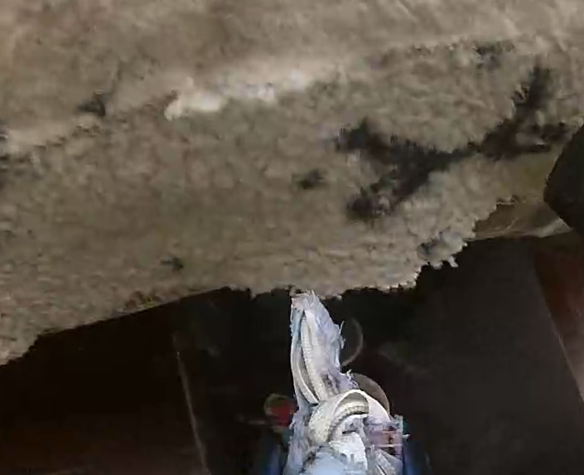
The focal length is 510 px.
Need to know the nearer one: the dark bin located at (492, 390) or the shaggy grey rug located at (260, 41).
The shaggy grey rug, by the look of it.
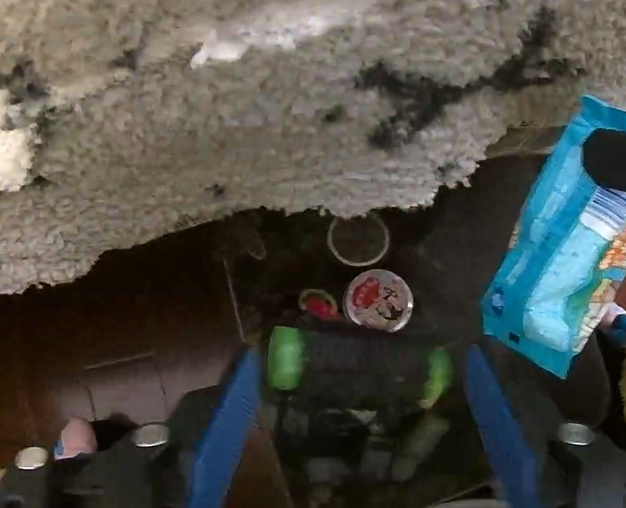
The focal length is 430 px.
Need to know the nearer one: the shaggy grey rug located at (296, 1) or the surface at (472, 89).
The shaggy grey rug located at (296, 1), by the look of it.
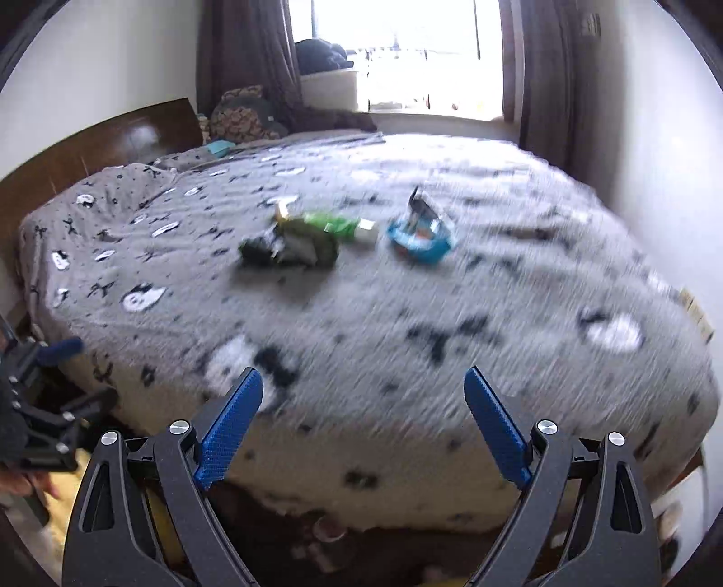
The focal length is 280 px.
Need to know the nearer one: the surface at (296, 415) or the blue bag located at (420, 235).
The surface at (296, 415), by the look of it.
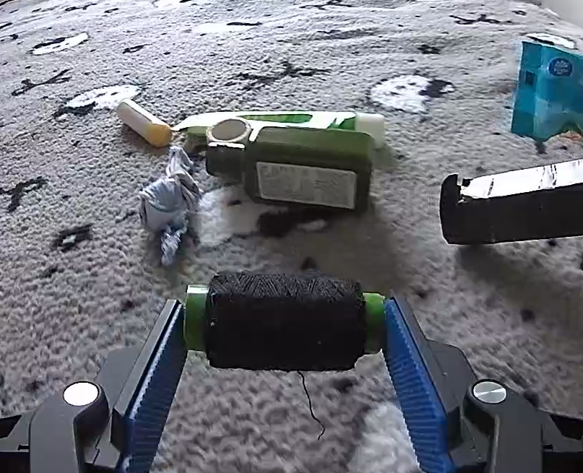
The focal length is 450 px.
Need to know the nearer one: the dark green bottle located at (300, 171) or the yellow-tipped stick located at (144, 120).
The dark green bottle, by the look of it.
